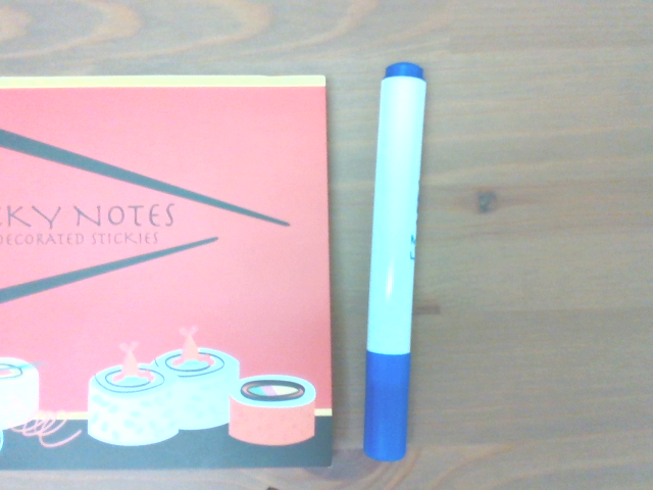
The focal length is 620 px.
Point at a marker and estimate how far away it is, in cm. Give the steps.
Position in the image: (397, 266)
Opposite edges: (382, 460), (404, 62)
Size in the image = sqrt((404 - 382)^2 + (460 - 62)^2) = 399 px
Actual size: about 13.0 cm
Depth = focal length * actual size / size in the image = 620 * 13.0 / 399 = 20.2 cm
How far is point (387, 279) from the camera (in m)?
0.20
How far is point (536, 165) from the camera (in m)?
0.21
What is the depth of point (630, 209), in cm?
21.6
